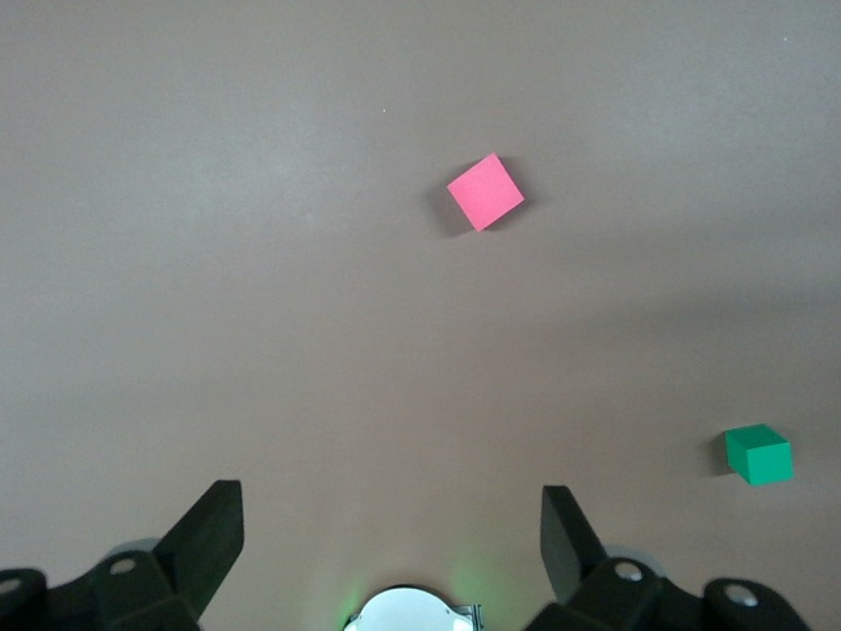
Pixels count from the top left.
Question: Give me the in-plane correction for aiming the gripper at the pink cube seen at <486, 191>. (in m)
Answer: It needs 0.075 m to the right and 0.166 m up.

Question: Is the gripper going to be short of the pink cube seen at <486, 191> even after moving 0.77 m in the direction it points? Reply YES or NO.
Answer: NO

